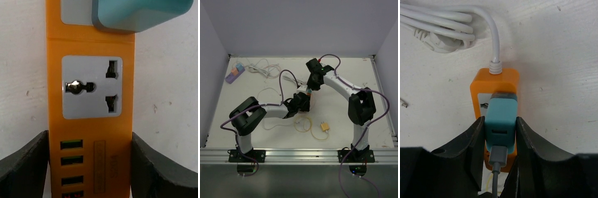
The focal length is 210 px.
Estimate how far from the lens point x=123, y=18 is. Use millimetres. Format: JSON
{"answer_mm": 85}
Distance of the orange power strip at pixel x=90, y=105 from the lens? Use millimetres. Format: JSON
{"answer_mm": 113}
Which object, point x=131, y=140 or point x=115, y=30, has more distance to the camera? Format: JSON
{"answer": "point x=131, y=140"}
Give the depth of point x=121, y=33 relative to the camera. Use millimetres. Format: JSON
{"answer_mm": 111}
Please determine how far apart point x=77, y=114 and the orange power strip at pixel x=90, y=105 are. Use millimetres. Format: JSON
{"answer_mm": 9}
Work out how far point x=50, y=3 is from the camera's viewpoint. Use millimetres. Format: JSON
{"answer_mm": 101}
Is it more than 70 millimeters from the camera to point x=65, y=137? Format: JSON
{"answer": true}
